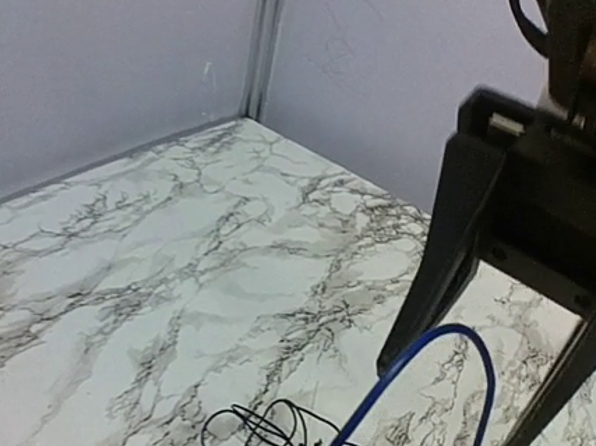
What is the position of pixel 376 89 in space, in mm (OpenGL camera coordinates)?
(117, 199, -680)

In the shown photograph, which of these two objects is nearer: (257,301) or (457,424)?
(457,424)

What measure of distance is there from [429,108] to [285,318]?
377 millimetres

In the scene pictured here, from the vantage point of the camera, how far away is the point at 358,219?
1.956ft

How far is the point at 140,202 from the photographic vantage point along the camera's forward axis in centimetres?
54.6

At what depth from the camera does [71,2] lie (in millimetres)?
470

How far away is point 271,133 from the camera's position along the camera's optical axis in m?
0.750

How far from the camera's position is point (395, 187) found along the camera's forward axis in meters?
0.722

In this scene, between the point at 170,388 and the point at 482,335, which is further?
the point at 482,335

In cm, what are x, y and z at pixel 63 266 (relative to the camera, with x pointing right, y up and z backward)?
(-23.8, -4.4, -43.7)

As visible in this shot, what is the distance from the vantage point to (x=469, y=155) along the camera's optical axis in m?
0.143

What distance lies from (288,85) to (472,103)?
661mm

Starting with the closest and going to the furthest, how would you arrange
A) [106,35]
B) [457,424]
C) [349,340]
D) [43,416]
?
1. [43,416]
2. [457,424]
3. [349,340]
4. [106,35]

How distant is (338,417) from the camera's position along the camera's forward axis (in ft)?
1.180

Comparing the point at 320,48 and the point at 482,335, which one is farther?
the point at 320,48

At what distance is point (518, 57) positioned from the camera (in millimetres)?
529

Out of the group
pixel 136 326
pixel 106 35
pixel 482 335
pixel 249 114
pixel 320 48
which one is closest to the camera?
pixel 136 326

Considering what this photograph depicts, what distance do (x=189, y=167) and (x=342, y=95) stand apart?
270mm

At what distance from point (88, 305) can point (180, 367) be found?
0.364 feet

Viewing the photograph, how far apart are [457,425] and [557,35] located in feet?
1.186

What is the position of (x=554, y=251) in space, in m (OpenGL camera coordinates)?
(0.091, -0.010, -0.150)

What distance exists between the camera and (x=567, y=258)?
0.483 ft

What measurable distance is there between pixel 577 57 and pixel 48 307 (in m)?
0.440
